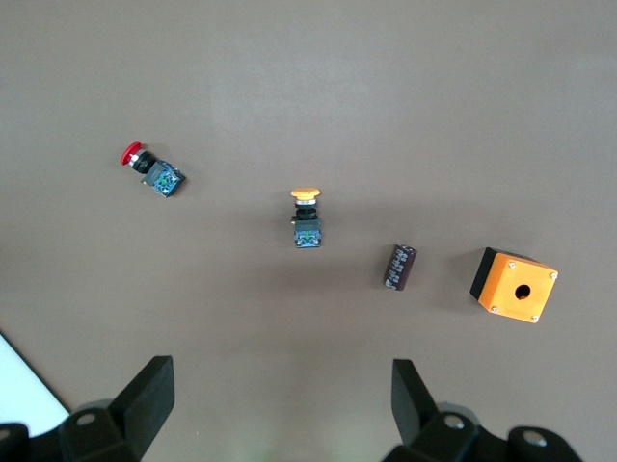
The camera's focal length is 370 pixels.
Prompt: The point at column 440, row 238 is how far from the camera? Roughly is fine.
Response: around 54 centimeters

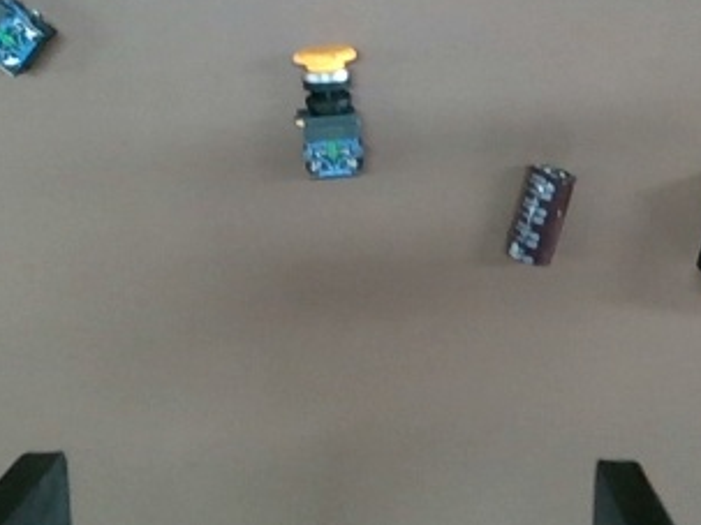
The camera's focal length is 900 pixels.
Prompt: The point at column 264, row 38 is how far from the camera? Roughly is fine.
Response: around 56 centimeters

